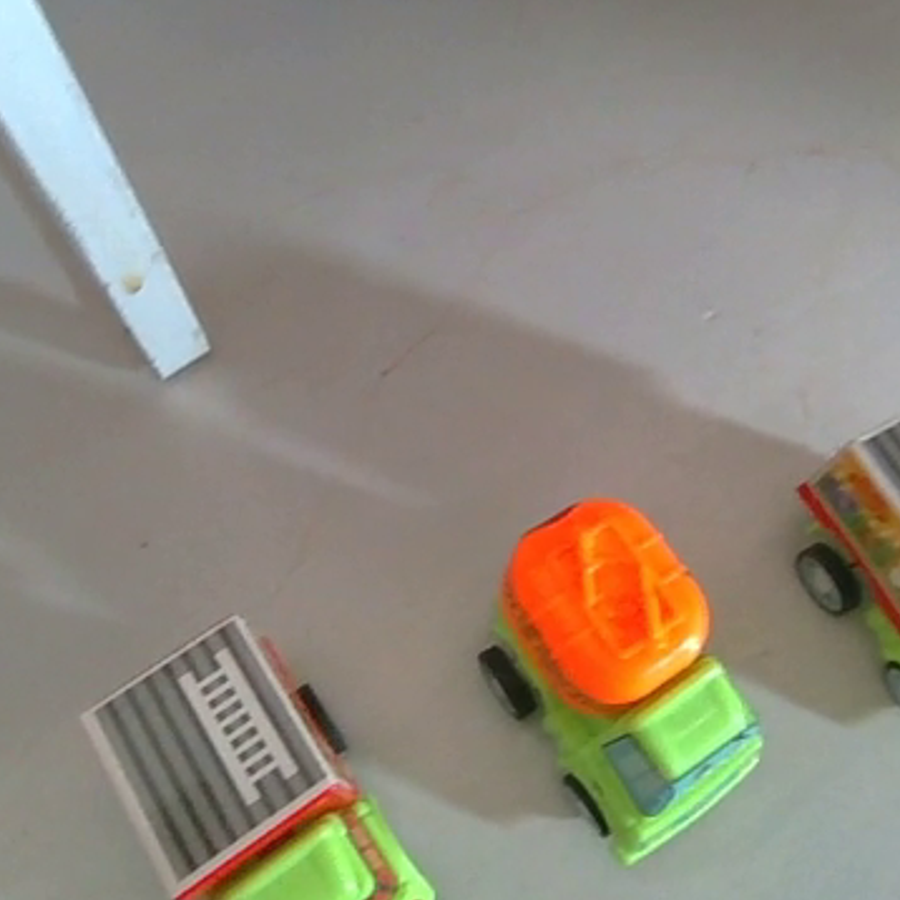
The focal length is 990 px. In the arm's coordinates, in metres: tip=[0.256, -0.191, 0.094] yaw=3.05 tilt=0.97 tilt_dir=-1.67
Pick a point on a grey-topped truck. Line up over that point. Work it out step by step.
Grey-topped truck: at (250, 795)
Where the gripper would land: (452, 817)
Gap right in the image: about -0.028 m
Gap up in the image: about -0.001 m
Image right, in the arm's axes = (cos(yaw), sin(yaw)) = (cos(3.05), sin(3.05)) = (-0.996, 0.091)
Image up, in the arm's axes = (-sin(yaw), cos(yaw)) = (-0.091, -0.996)
Move = gap right * image right + gap up * image up = -0.028 * (-0.996, 0.091) + (-0.001) * (-0.091, -0.996) = (0.028, -0.002) m
Target = tip + move = (0.256, -0.191) + (0.028, -0.002) = (0.284, -0.193) m
Length of the move = sqrt(0.028^2 + (-0.002)^2) = 0.028 m
Lined up before the move (within 0.02 m)? 0.028 >= 0.02, so no
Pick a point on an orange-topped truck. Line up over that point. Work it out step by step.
Orange-topped truck: at (614, 669)
Where the gripper would land: (452, 817)
Gap right in the image: about 0.023 m
Gap up in the image: about 0.015 m
Image right, in the arm's axes = (cos(yaw), sin(yaw)) = (cos(3.05), sin(3.05)) = (-0.996, 0.091)
Image up, in the arm's axes = (-sin(yaw), cos(yaw)) = (-0.091, -0.996)
Move = gap right * image right + gap up * image up = 0.023 * (-0.996, 0.091) + 0.015 * (-0.091, -0.996) = (-0.024, -0.013) m
Target = tip + move = (0.256, -0.191) + (-0.024, -0.013) = (0.232, -0.204) m
Length of the move = sqrt((-0.024)^2 + (-0.013)^2) = 0.027 m
Lined up before the move (within 0.02 m)? 0.027 >= 0.02, so no
